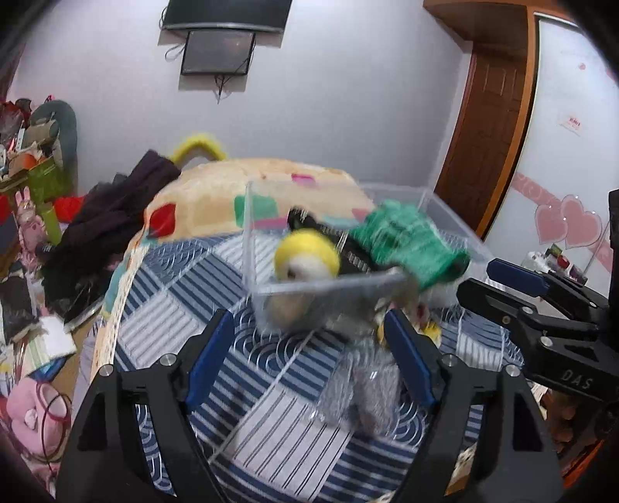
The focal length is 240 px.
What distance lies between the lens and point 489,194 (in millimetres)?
1512

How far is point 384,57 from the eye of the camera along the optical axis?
1242mm

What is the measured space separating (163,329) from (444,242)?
0.854ft

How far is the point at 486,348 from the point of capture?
0.673 ft

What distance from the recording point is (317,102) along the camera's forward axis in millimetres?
1358

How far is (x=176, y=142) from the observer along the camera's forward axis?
3.896 feet

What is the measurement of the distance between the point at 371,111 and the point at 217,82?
1.090 metres

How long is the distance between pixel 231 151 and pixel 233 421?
1.516m

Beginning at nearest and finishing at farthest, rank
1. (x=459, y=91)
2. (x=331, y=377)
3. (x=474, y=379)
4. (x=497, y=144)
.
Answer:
1. (x=474, y=379)
2. (x=331, y=377)
3. (x=497, y=144)
4. (x=459, y=91)

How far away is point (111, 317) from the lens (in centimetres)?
17.1

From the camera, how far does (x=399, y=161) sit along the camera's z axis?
187.1 centimetres

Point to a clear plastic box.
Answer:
[294,288]

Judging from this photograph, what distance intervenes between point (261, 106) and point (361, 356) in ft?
4.931

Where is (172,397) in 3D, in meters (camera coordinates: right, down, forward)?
(-0.041, 0.044, 0.052)

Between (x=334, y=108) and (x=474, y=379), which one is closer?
(x=474, y=379)

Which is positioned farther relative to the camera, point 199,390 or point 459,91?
point 459,91

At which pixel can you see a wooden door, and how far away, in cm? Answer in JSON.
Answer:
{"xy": [491, 128], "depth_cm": 136.0}

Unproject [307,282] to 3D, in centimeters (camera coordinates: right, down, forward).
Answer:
(-0.2, 2.2, 15.9)

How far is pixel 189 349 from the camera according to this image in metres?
0.076
